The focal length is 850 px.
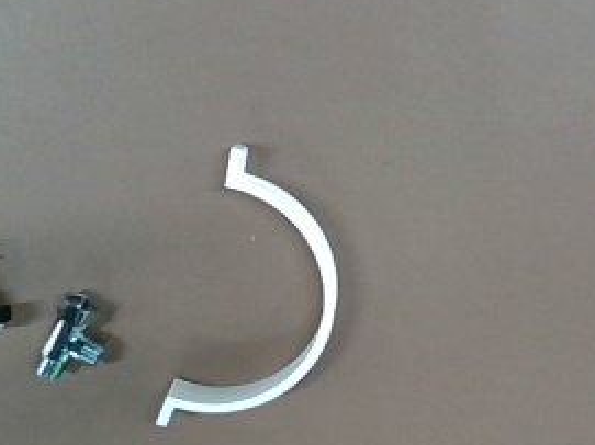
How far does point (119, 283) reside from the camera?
576mm

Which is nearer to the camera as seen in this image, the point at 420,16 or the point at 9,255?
the point at 420,16

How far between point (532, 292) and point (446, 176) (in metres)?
0.10

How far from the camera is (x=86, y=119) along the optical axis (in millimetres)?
556

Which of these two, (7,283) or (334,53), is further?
(7,283)

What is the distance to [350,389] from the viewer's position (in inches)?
22.72

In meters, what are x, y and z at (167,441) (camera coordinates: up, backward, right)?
(-0.149, -0.596, -0.087)

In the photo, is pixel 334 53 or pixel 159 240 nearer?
pixel 334 53

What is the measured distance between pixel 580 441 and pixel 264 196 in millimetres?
273

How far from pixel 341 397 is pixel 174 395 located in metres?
0.11

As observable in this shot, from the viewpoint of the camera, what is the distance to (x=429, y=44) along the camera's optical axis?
20.72 inches

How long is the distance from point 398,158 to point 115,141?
0.18 m

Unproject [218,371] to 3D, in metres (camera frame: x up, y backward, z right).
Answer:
(-0.100, -0.583, -0.052)

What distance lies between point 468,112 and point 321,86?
0.311ft

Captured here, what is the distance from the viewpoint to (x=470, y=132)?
0.54m

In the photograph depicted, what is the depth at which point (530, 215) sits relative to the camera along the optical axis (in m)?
0.54

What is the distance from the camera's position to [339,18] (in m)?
0.53

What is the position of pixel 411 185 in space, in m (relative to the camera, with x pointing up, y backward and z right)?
(0.024, -0.545, 0.074)

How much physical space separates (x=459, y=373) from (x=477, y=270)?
72 mm

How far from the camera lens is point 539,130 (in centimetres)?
53.0

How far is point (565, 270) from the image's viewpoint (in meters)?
0.55
